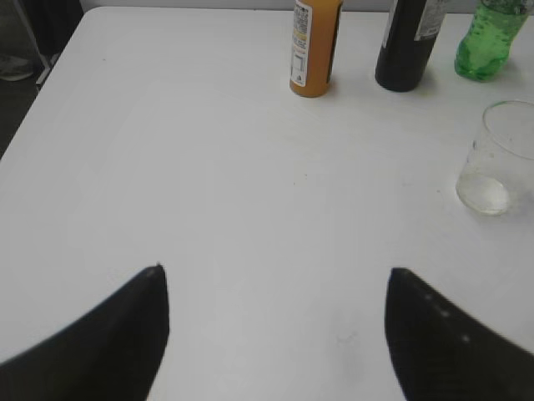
> From fingertips to the cup near (496, 181), what's the distance? Report lengths in meters.
0.304 m.
